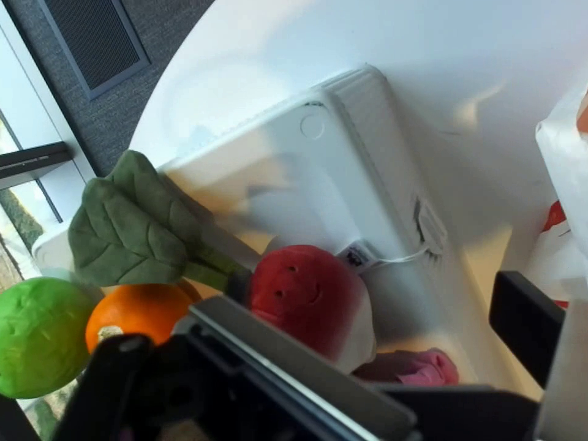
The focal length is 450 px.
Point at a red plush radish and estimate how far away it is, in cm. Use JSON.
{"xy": [309, 299], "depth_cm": 23.1}
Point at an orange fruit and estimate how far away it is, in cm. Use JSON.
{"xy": [143, 308], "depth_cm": 28.0}
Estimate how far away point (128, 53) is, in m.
1.242
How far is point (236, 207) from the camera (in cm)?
28.9
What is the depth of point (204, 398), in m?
0.112
